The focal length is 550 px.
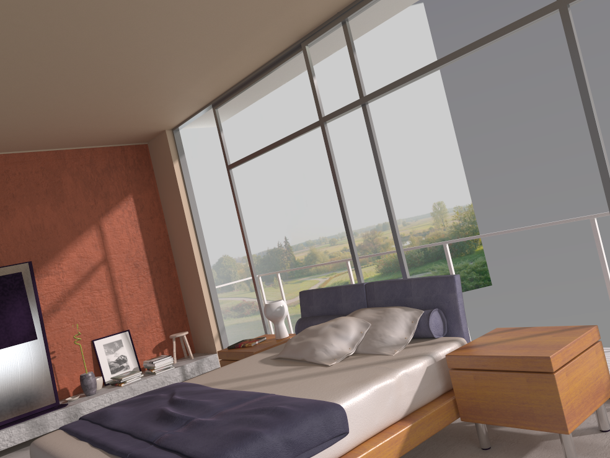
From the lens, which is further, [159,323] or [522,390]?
[159,323]

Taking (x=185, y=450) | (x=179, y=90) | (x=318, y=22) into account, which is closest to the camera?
(x=185, y=450)

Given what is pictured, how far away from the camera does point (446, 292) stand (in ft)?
12.0

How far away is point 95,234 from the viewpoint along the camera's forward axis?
6.77 m

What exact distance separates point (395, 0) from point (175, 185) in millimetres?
3658

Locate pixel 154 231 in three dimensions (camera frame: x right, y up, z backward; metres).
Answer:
(-1.98, -0.04, -7.25)

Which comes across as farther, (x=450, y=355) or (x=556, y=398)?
(x=450, y=355)

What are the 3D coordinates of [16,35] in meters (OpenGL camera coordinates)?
(-1.92, 1.29, -3.66)

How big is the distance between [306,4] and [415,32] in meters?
21.5

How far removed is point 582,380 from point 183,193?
206 inches

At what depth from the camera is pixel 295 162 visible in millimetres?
23918

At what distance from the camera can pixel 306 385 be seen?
3.19 meters

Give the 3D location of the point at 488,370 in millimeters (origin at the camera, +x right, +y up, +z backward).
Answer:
(987, -763, -2963)

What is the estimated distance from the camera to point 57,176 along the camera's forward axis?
6600 mm

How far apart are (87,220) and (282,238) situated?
1721cm

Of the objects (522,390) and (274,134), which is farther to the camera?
(274,134)

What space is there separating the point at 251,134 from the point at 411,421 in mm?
21809

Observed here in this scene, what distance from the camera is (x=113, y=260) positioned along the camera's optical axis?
6850 millimetres

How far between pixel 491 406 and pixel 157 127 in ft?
17.1

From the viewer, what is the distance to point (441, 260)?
23806mm

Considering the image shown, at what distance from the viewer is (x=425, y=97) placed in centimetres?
2396

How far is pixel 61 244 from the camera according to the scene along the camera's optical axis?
6.50 m

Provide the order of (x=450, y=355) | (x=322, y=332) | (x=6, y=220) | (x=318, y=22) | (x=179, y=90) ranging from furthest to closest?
(x=6, y=220)
(x=179, y=90)
(x=318, y=22)
(x=322, y=332)
(x=450, y=355)
